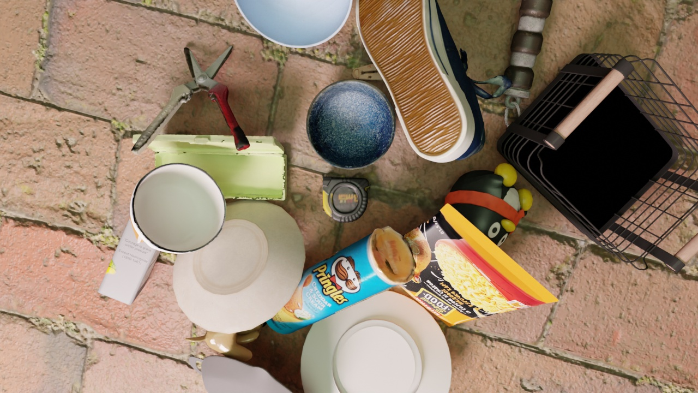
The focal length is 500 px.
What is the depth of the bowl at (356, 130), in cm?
66.2
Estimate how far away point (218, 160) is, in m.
0.651
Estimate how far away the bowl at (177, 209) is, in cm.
64.3
